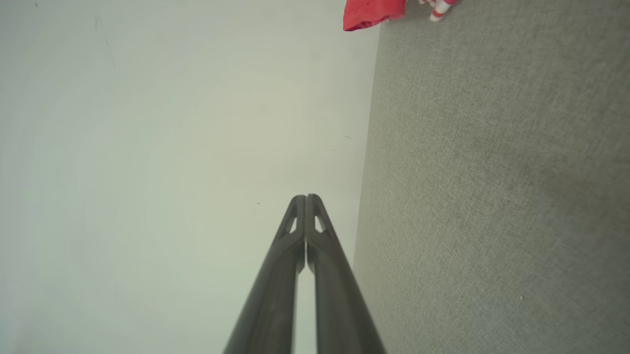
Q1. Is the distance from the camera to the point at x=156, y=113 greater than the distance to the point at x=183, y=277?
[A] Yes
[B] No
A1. [B]

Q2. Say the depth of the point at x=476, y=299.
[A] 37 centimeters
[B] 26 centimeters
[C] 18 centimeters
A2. [C]

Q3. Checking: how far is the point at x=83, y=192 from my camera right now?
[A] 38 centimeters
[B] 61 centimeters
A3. [B]

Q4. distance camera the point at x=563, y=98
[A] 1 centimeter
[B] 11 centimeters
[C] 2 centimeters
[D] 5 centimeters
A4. [B]

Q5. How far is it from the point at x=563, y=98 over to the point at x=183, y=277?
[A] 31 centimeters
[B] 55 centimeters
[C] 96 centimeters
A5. [C]

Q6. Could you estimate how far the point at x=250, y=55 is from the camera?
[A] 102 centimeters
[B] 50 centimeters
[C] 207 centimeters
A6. [B]

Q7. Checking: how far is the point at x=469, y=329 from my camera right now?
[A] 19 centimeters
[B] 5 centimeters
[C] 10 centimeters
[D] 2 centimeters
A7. [A]

